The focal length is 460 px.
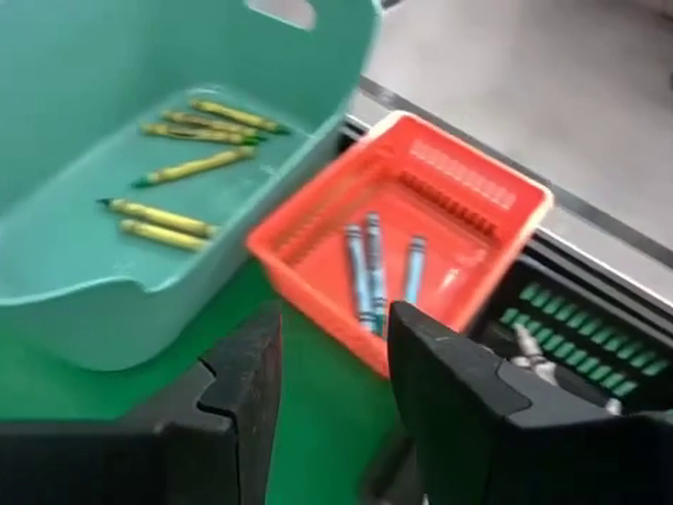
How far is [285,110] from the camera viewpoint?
367 millimetres

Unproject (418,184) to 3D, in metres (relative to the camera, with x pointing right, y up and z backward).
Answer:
(0.058, 0.049, -0.332)

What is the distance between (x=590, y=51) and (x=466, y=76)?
0.653m

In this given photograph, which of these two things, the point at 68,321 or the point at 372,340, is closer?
the point at 68,321

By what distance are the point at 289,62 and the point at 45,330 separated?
25.2 cm

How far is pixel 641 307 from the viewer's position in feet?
0.948

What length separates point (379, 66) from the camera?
189.4 centimetres

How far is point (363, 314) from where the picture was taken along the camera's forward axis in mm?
276

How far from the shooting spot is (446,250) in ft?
1.031

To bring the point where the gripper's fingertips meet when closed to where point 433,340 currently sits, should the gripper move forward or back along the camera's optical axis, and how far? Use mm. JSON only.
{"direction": "back", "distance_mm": 24}

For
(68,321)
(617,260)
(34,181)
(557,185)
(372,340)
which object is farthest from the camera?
(557,185)

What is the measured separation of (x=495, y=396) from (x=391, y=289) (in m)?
0.227

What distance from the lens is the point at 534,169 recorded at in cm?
162.6

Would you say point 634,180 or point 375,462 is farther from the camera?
point 634,180

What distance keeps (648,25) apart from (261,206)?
2.741 meters

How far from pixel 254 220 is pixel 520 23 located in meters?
2.406

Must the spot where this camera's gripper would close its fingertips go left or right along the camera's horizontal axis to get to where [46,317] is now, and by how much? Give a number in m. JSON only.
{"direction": "left", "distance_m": 0.108}

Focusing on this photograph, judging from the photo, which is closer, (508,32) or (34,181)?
(34,181)

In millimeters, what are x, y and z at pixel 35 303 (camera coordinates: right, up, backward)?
(-100, -17, -143)

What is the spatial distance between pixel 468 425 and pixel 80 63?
332 mm

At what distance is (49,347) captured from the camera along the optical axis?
0.205 metres

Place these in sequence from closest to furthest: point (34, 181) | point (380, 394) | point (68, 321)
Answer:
point (68, 321) → point (380, 394) → point (34, 181)

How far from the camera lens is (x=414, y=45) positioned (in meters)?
2.015

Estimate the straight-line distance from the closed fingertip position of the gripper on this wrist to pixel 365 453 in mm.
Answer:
156

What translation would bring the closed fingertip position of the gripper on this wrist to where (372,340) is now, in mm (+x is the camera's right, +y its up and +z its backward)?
(14, -24, -107)

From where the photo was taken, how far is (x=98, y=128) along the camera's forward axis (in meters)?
0.326

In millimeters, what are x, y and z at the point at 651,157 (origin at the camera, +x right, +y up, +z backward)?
(1133, 342, -1721)
